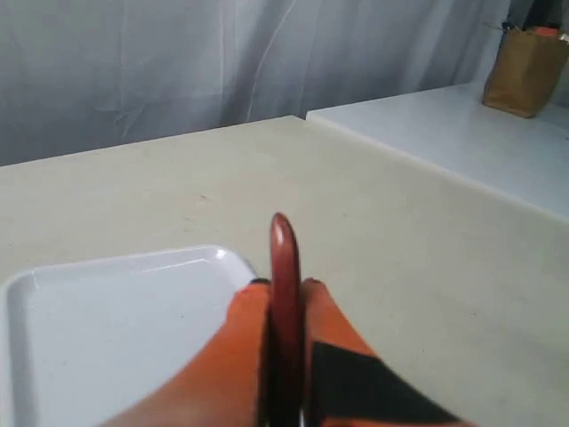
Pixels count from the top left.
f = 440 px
(1) What distance separates the brown paper bag at [524, 65] from the camera, in centimeters? A rough figure will do. Digits only.
Solution: 129
(2) Has the spot at [236, 80] got more than 190 cm of space between it and the camera?
Solution: no
(3) Identify the one closer to the camera: the spot at [433, 15] or the small dark reddish-brown wooden spoon at [283, 253].
Solution: small dark reddish-brown wooden spoon at [283, 253]
(4) how much deeper in the frame is the spot at [73, 81] than the spot at [244, 329]
[centimeters] A rough figure will do. Digits only.
Solution: 54
(5) Compute the depth of the spot at [132, 86] in camera coordinates. [centimeters] A rough figure will do. Digits only.
Solution: 70
